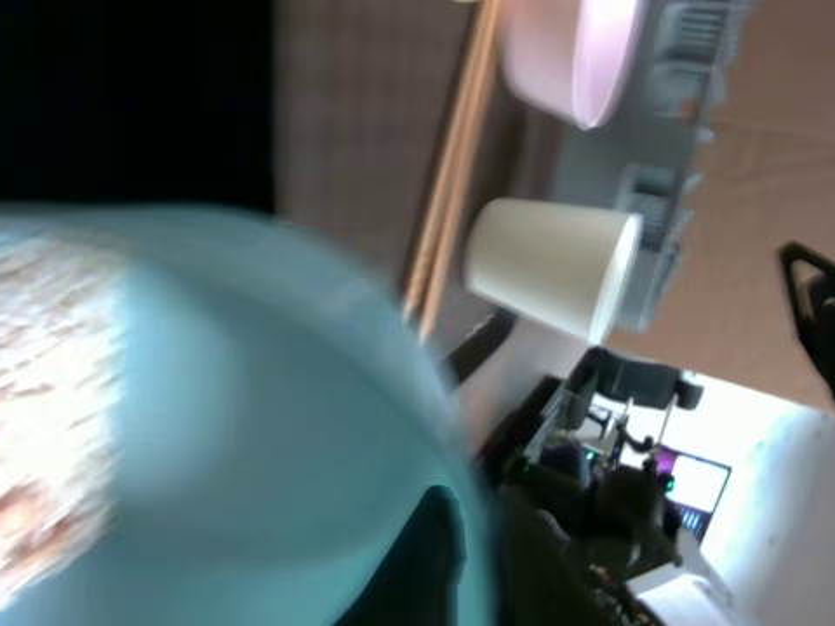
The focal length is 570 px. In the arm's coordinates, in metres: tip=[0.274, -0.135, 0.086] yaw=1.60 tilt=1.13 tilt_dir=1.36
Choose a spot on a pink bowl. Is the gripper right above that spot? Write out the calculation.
Pink bowl: at (569, 42)
Spot straight below the gripper: (145, 371)
Offset right in the picture: about 0.221 m
Offset up in the picture: about 0.023 m
Picture right, in the arm's axes = (cos(yaw), sin(yaw)) = (cos(1.60), sin(1.60)) = (-0.029, 1.000)
Picture up, in the arm's axes = (-sin(yaw), cos(yaw)) = (-1.000, -0.029)
Move = offset right * picture right + offset up * picture up = 0.221 * (-0.029, 1.000) + 0.023 * (-1.000, -0.029) = (-0.029, 0.220) m
Goal = tip + move = (0.274, -0.135) + (-0.029, 0.220) = (0.245, 0.085) m
Distance to move = sqrt((-0.029)^2 + 0.220^2) = 0.222 m
Lined up (within 0.02 m)? 0.222 >= 0.02, so no
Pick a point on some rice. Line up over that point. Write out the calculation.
Rice: at (9, 313)
Spot straight below the gripper: (145, 371)
Offset right in the picture: about -0.013 m
Offset up in the picture: about 0.022 m
Picture right, in the arm's axes = (cos(yaw), sin(yaw)) = (cos(1.60), sin(1.60)) = (-0.029, 1.000)
Picture up, in the arm's axes = (-sin(yaw), cos(yaw)) = (-1.000, -0.029)
Move = offset right * picture right + offset up * picture up = -0.013 * (-0.029, 1.000) + 0.022 * (-1.000, -0.029) = (-0.022, -0.014) m
Goal = tip + move = (0.274, -0.135) + (-0.022, -0.014) = (0.252, -0.149) m
Distance to move = sqrt((-0.022)^2 + (-0.014)^2) = 0.026 m
Lined up before moving (within 0.02 m)? 0.026 >= 0.02, so no
